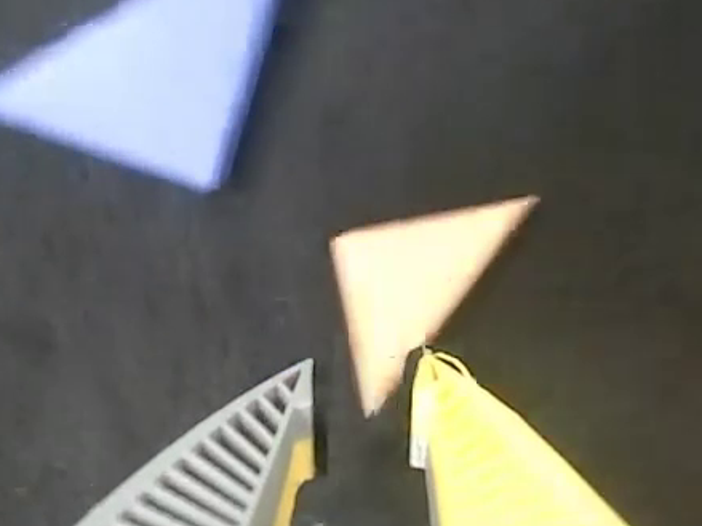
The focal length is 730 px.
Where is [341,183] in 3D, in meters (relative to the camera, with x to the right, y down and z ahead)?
(-0.002, -0.016, 0.142)

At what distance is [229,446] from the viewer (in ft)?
0.347

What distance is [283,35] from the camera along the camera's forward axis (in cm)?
13.8

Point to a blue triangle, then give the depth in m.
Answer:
[152, 58], 0.141 m

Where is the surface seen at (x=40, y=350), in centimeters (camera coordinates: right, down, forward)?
(-6.5, 1.8, 15.4)

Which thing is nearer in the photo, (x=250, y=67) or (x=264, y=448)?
(x=264, y=448)

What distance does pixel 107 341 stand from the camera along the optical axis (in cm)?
15.2

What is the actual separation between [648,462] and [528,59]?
0.083 m

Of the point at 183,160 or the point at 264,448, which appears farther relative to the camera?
the point at 183,160

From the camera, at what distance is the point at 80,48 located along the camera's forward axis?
142 mm

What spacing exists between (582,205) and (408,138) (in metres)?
0.036

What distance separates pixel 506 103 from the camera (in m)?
0.137

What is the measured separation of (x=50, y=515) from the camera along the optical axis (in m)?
0.159

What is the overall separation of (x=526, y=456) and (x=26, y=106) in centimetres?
11.4

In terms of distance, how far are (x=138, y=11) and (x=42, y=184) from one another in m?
0.039

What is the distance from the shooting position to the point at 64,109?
5.67 inches

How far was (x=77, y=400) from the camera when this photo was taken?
0.154 metres

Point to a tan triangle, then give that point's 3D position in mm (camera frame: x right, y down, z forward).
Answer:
(422, 274), at (14, 2, 143)
